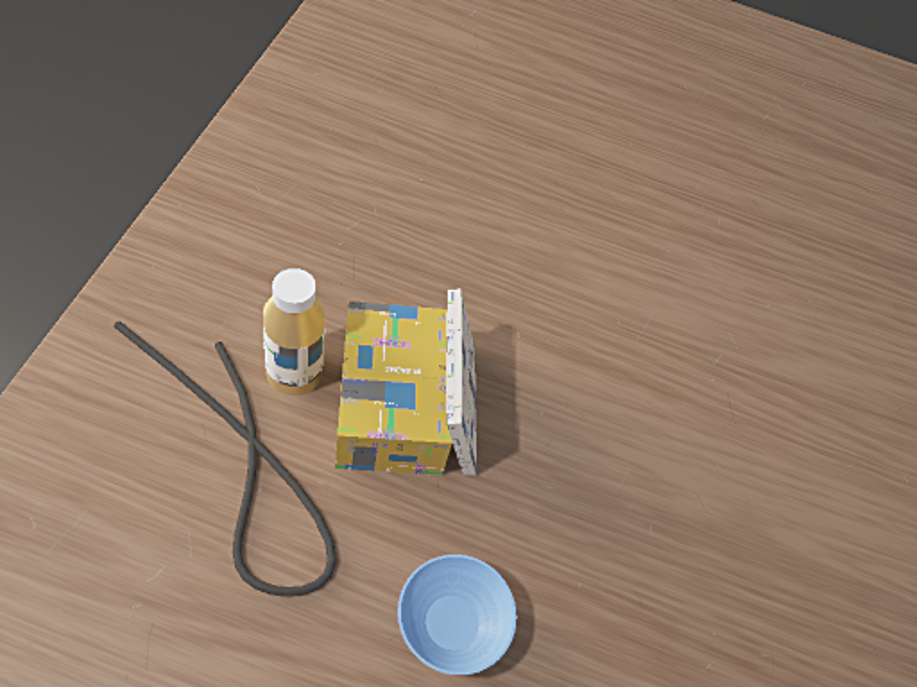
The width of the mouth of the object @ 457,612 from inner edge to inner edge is 7.9 centimeters.
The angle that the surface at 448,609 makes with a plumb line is 90 degrees.
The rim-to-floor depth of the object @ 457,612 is 2.5 centimeters.
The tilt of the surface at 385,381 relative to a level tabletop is 0 degrees.
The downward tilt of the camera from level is 56 degrees.
